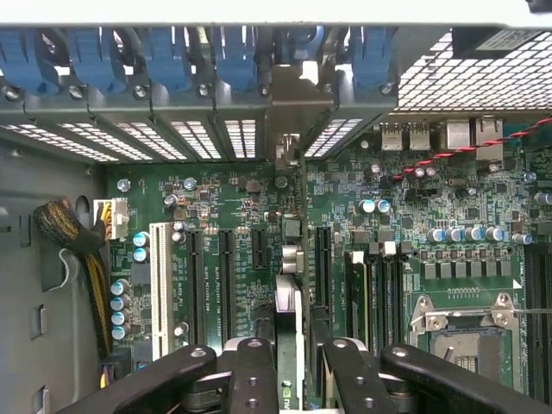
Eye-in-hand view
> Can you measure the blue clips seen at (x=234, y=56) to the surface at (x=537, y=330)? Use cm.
26.0 cm.
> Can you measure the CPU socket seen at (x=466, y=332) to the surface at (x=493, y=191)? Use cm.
9.6 cm.
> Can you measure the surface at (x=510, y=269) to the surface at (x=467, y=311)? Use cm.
4.1 cm.
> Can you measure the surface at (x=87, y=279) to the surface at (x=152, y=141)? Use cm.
10.0 cm.
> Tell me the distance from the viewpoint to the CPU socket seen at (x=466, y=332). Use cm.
22.3 cm.
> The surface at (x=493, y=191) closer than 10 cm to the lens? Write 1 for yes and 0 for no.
0
